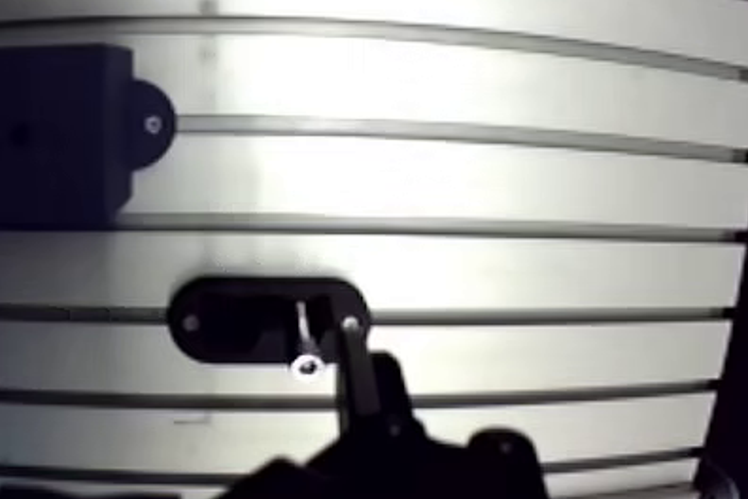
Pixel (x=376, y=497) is 26.4 centimetres above the tabletop.
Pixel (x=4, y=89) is 7.0 centimetres above the tabletop.
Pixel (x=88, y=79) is 7.0 centimetres above the tabletop.
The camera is 36.0 centimetres above the tabletop.
